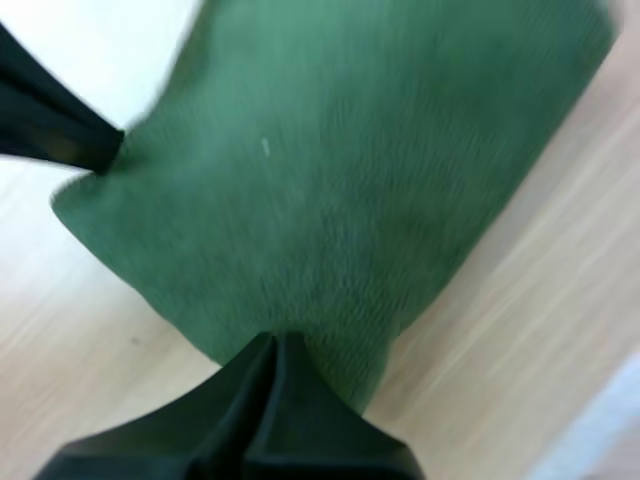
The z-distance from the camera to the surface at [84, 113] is 14.8 cm.
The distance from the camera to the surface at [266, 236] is 14.3 cm.
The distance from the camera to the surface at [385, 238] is 13.0 cm.
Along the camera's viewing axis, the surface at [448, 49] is 13.6 cm out.
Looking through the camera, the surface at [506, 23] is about 12.9 cm away.
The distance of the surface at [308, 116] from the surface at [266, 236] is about 5.0 cm.
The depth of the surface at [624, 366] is 11.3 cm.
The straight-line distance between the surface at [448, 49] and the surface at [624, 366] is 11.7 cm.
